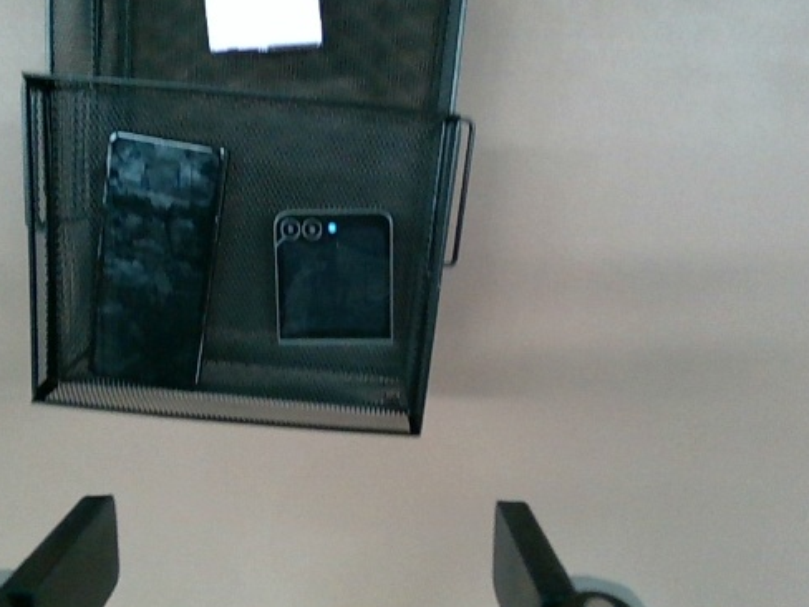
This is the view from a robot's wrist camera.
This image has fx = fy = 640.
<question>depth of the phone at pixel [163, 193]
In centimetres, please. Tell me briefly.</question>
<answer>The phone at pixel [163, 193] sits 38.5 cm from the camera.</answer>
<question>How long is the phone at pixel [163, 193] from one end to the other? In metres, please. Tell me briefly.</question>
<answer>Measured along its longest side, the phone at pixel [163, 193] is about 0.155 m.</answer>
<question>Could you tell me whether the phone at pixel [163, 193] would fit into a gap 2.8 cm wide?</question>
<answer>no</answer>
